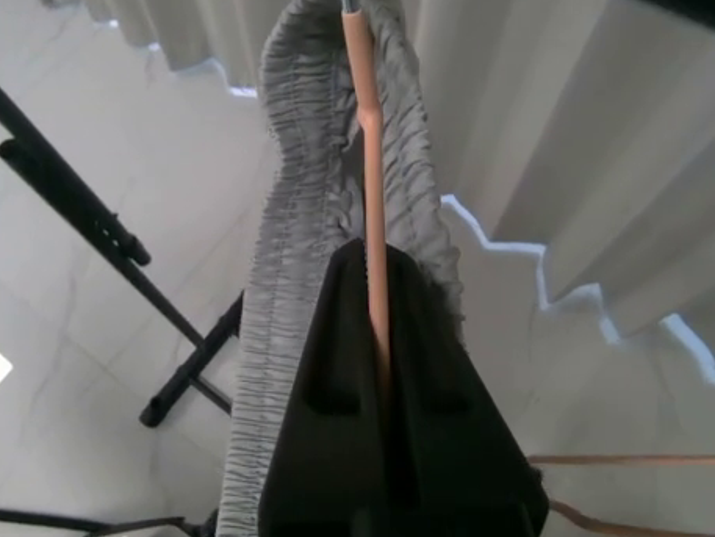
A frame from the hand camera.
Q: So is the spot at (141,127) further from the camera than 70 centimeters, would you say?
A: yep
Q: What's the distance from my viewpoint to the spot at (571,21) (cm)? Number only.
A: 69.7
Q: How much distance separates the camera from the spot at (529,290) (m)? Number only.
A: 1.182
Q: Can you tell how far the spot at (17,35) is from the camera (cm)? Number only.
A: 147.9
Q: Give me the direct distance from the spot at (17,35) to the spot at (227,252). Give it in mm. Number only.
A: 1029
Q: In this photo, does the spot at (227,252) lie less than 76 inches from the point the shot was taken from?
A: yep
